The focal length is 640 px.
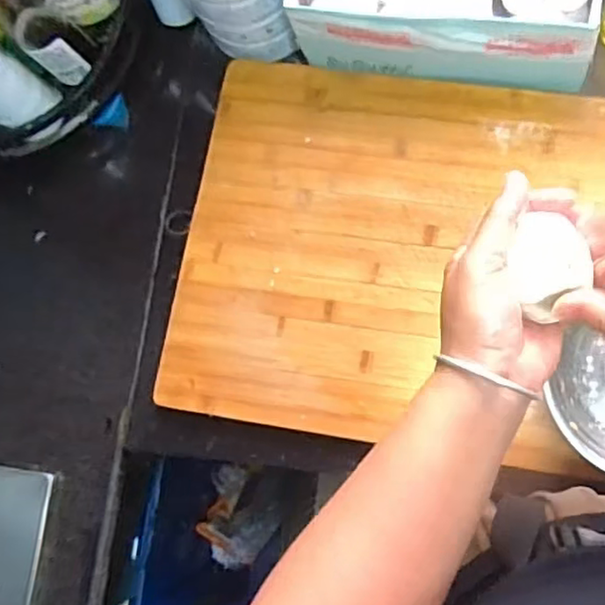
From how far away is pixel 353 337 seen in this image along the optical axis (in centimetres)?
61.8

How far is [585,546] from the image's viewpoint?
356 millimetres

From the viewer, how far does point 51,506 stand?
697 millimetres

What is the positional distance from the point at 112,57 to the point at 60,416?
0.368m

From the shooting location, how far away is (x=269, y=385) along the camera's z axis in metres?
0.638

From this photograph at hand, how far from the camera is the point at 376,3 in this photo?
615mm

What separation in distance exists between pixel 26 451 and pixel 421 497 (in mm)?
515

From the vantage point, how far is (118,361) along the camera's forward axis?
2.327ft

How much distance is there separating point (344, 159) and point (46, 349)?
1.220 feet

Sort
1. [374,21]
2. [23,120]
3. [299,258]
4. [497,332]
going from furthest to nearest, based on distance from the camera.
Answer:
1. [23,120]
2. [299,258]
3. [374,21]
4. [497,332]

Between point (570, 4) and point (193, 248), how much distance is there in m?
0.426

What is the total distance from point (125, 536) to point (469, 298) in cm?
58.2

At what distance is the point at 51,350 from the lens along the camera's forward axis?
738mm

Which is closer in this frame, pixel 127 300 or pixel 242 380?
pixel 242 380

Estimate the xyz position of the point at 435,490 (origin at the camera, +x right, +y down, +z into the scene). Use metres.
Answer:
(0.070, 0.097, 0.320)

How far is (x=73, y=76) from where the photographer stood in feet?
2.344

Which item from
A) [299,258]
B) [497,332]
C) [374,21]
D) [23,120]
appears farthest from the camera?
[23,120]

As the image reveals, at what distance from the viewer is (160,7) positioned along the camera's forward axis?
720mm

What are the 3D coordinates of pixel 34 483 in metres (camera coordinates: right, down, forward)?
(-0.257, 0.183, 0.702)

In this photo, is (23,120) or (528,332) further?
(23,120)

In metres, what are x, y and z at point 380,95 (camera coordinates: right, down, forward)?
(0.083, -0.206, 0.647)

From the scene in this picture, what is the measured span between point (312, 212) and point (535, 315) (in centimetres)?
34.5
